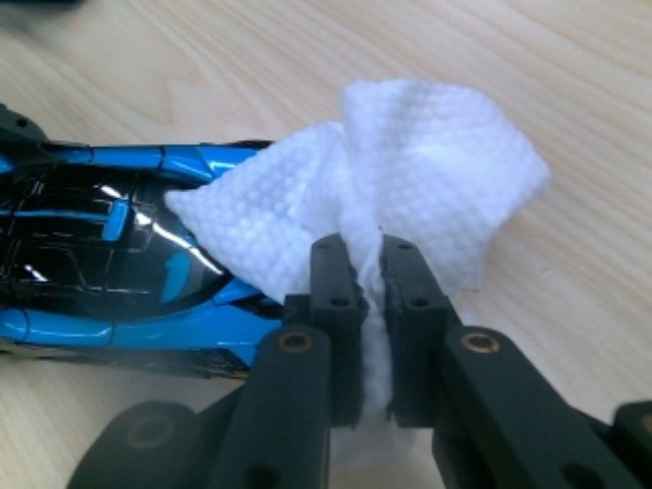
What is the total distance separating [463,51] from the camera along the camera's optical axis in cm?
17.0

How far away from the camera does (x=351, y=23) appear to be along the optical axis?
0.597 ft

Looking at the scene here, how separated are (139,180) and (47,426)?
0.07 meters

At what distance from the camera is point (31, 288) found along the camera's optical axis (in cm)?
11.0

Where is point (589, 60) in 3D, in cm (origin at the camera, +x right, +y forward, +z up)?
(9.8, 16.3, 6.8)

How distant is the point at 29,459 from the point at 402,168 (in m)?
0.13

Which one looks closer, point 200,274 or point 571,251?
point 200,274

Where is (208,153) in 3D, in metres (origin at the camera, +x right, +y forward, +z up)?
(-0.034, 0.128, 0.026)

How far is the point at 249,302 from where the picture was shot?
96mm

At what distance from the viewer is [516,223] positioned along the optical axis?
0.454 feet

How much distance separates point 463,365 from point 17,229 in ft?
0.37

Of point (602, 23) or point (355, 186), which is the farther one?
point (602, 23)

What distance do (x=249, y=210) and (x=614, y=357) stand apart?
0.10 metres

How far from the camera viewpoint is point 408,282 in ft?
0.26

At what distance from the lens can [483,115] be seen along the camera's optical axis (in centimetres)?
9.9

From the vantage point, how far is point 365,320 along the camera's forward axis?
0.275 feet

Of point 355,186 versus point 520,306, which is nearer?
point 355,186
